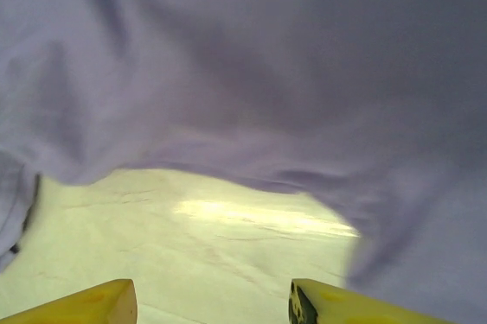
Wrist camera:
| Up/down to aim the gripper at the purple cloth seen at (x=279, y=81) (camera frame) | Up |
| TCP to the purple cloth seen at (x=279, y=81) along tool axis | 7.8 cm |
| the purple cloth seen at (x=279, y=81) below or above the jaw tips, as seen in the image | Above |
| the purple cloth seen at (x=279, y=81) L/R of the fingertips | Right |
